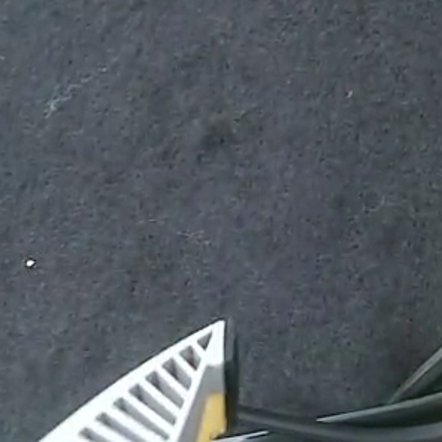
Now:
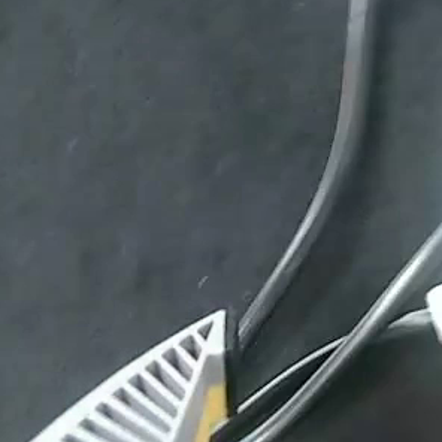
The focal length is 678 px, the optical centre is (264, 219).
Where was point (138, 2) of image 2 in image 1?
out of view
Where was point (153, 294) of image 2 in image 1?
[397, 260]
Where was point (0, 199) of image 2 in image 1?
[268, 127]
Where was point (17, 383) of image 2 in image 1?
[247, 299]
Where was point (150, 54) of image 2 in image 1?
out of view
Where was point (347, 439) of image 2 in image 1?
out of view
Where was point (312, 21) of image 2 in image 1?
out of view
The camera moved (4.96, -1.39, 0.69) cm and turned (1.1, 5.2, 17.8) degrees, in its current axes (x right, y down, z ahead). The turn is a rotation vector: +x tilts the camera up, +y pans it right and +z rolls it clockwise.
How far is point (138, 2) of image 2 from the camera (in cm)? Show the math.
In image 1: out of view, so can't triangulate
Estimated depth ≈ 20.1 cm
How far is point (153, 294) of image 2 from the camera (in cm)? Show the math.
In image 1: (397, 260)
Lens distortion: small
Without the rotation = (397, 260) rotated by (-1.1, -5.2, -17.8) degrees = (343, 240)
Disparity in x = 343 − 153 = 190 px
Pixels from centre = 343 − 264 = 79 px
Depth = (focal length × move right − pixels from centre × move ahead) ÷ disparity = (678 × 4.96 − 79 × 0.69) ÷ 190 = (3362.88 − 54.51) ÷ 190 = 3308.37 ÷ 190 = 17.4 cm
